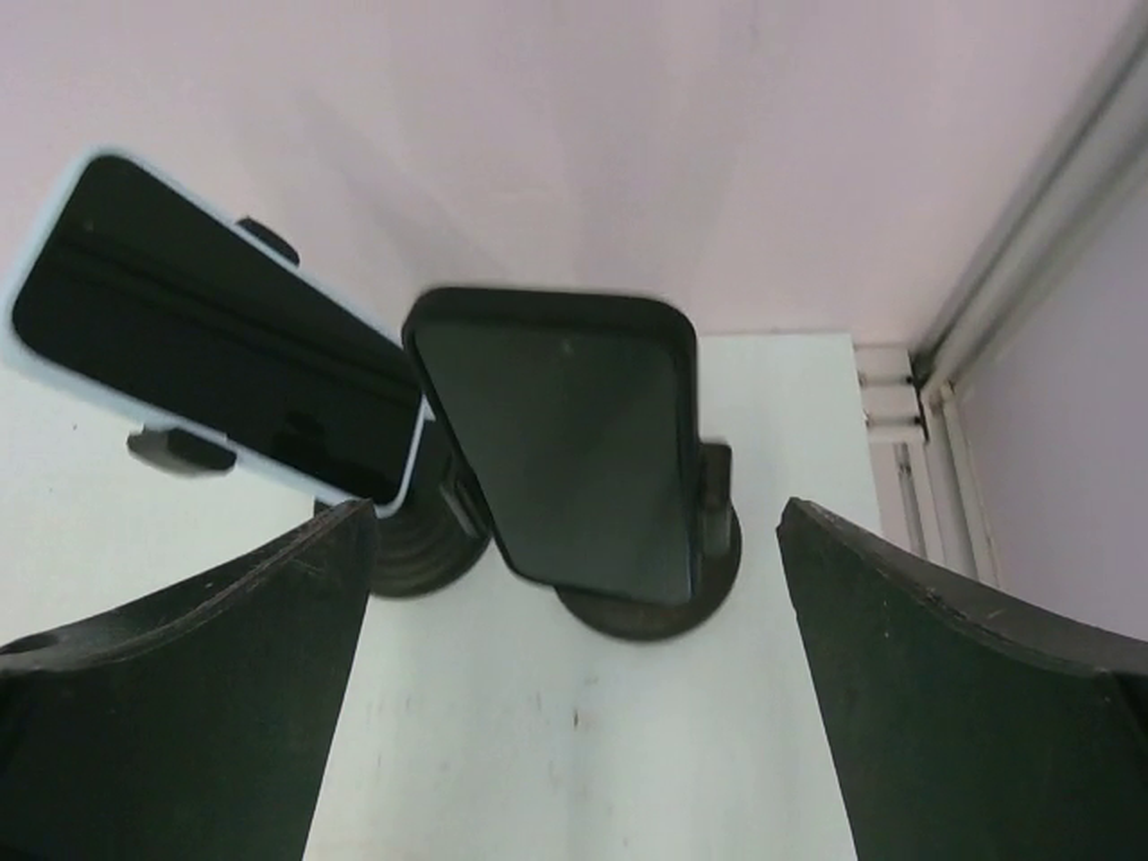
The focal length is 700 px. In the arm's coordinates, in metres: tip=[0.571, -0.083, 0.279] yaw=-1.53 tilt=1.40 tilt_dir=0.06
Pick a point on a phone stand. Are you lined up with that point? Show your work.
Phone stand: pixel (616, 617)
Spot straight below the gripper: (620, 702)
Offset right in the image ≈ -0.001 m
Offset up in the image ≈ 0.042 m
Image right, in the arm's axes = (cos(yaw), sin(yaw)) = (cos(-1.53), sin(-1.53)) = (0.041, -0.999)
Image up, in the arm's axes = (-sin(yaw), cos(yaw)) = (0.999, 0.041)
Move = offset right · image right + offset up · image up = -0.001 · (0.041, -0.999) + 0.042 · (0.999, 0.041) = (0.042, 0.003) m
New position = tip + move = (0.571, -0.083) + (0.042, 0.003) = (0.613, -0.080) m
Distance to move = √(0.042² + 0.003²) = 0.042 m
Lined up (within 0.02 m)? 0.042 ≥ 0.02, so no
